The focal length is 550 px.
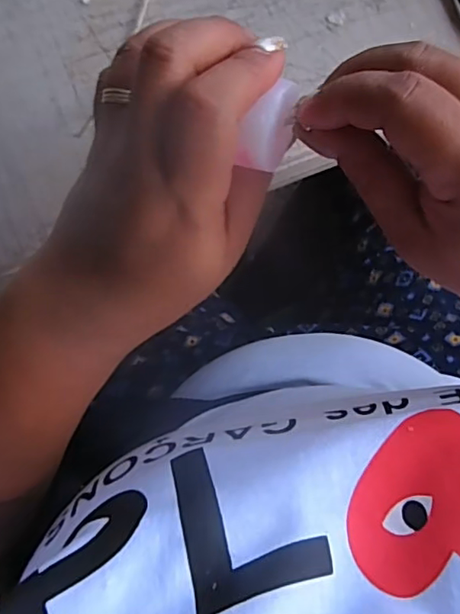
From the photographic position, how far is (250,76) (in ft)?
0.564

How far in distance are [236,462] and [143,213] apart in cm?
9.9

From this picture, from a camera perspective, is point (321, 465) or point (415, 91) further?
point (321, 465)

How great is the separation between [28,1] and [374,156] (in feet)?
0.824

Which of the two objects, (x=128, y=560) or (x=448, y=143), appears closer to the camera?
(x=448, y=143)

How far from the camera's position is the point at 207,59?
0.583 ft

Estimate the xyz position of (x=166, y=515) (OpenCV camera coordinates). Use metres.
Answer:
(-0.021, 0.071, 0.198)

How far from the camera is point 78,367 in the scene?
0.774ft

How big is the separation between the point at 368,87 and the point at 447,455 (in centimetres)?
13.6

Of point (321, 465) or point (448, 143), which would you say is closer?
point (448, 143)

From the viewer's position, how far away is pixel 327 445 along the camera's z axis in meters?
0.214

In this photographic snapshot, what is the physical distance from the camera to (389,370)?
369 mm

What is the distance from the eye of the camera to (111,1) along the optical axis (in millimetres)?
324

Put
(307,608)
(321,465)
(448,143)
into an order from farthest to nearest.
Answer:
(321,465) → (307,608) → (448,143)

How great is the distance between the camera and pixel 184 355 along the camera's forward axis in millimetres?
439

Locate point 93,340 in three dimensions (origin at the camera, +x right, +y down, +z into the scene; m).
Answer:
(-0.053, 0.013, 0.228)

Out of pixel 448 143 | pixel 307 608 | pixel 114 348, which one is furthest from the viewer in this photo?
pixel 114 348

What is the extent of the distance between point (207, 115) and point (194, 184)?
23mm

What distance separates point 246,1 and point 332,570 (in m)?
0.306

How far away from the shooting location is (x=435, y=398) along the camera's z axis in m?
0.243

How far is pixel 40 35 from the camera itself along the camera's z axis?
1.068 ft

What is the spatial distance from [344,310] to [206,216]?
282 millimetres

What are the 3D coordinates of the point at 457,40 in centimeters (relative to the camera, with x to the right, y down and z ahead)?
(14.3, -16.8, 32.3)
